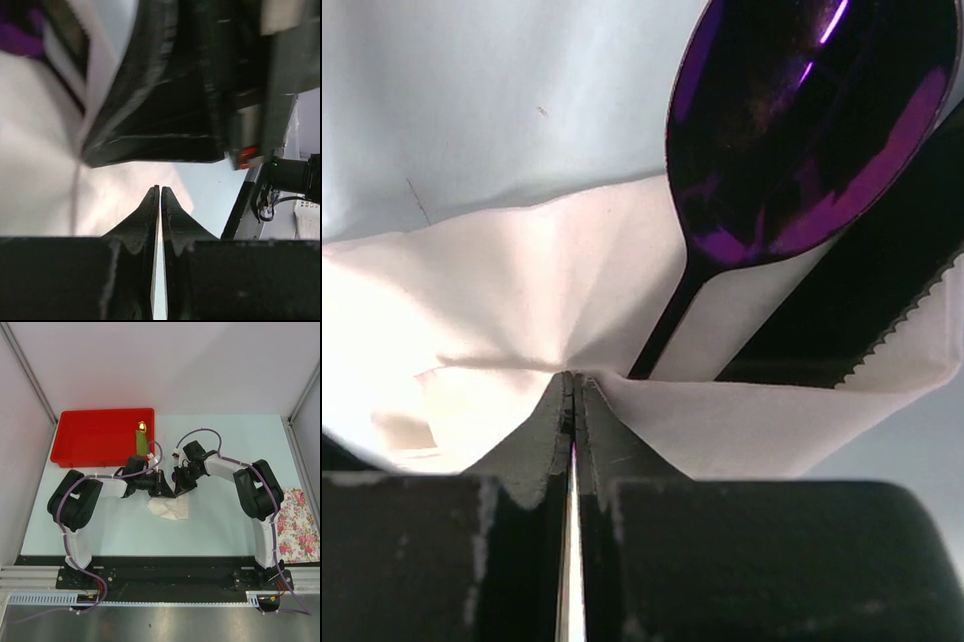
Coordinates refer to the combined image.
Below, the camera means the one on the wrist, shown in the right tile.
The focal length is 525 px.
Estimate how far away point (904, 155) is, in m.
0.079
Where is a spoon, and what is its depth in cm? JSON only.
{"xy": [808, 120], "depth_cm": 8.5}
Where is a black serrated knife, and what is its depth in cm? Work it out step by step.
Pixel: (894, 301)
Opposite edges: (859, 220), (931, 284)
Size in pixels = sqrt((931 - 859)^2 + (284 - 220)^2) = 96 px
Actual size: about 1.6 cm
Depth = focal length * actual size / size in pixels = 525 * 1.6 / 96 = 8.8 cm
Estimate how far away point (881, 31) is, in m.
0.075
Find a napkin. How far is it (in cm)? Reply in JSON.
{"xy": [505, 289], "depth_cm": 14.8}
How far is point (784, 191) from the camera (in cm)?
9.3
